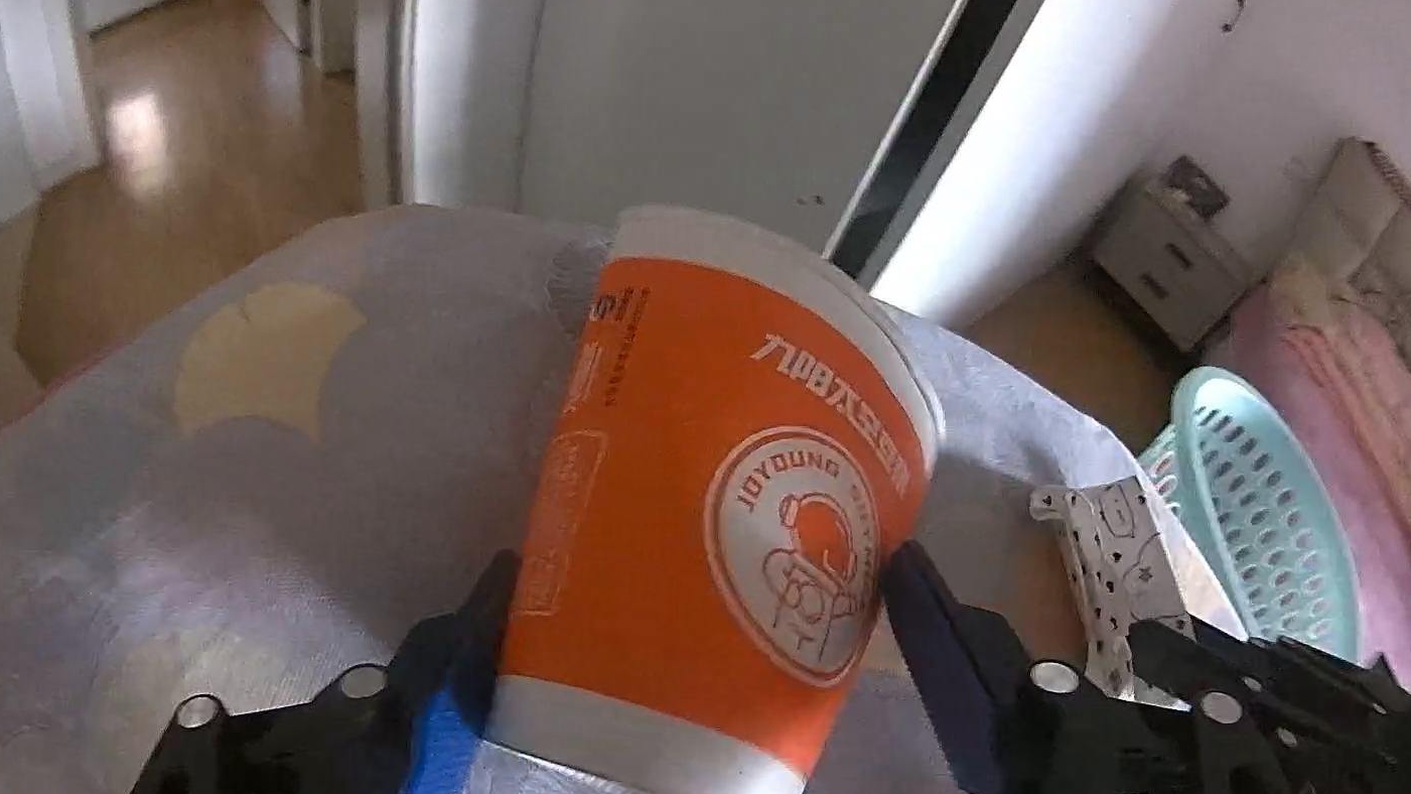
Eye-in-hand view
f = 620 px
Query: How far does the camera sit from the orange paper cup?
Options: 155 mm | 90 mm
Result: 90 mm
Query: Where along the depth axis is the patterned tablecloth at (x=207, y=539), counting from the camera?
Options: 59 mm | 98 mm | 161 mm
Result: 98 mm
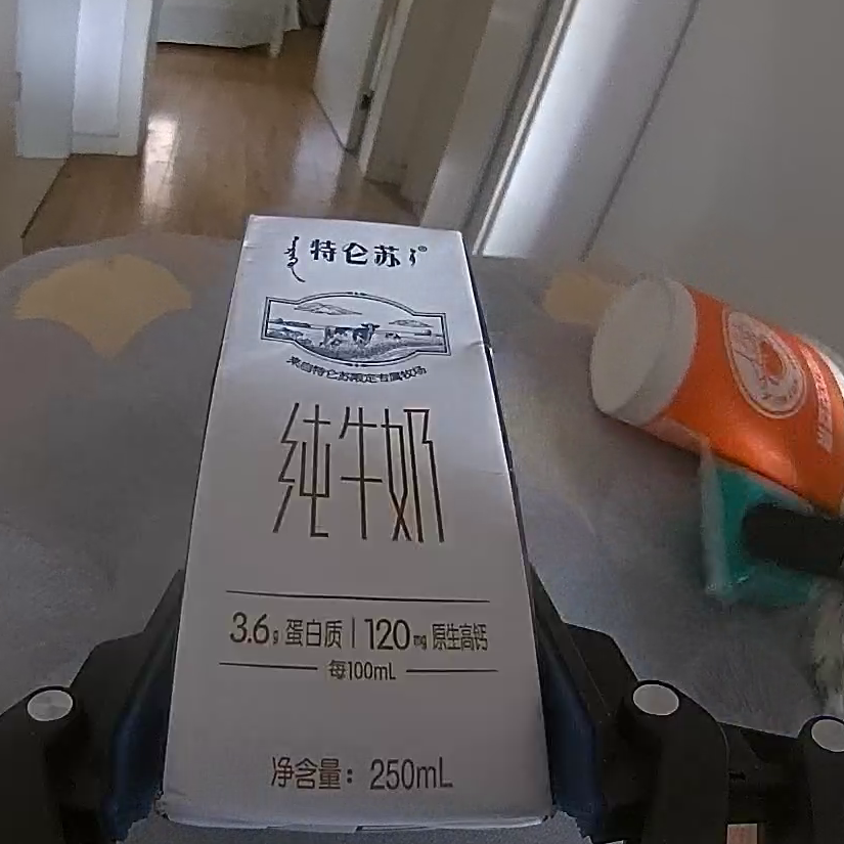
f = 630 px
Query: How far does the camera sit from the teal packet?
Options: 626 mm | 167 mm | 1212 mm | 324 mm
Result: 167 mm
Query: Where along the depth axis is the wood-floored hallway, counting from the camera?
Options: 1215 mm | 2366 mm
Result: 2366 mm
